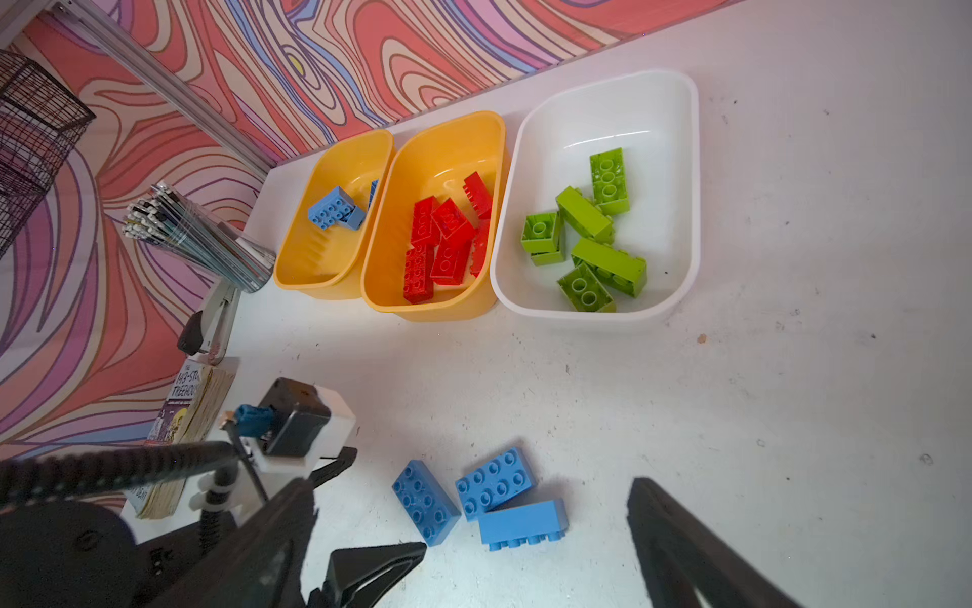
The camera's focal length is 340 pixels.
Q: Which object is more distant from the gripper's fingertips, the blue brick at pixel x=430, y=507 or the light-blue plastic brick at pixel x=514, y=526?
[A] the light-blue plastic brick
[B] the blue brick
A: B
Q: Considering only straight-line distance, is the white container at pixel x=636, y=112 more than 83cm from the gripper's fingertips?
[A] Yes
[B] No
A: B
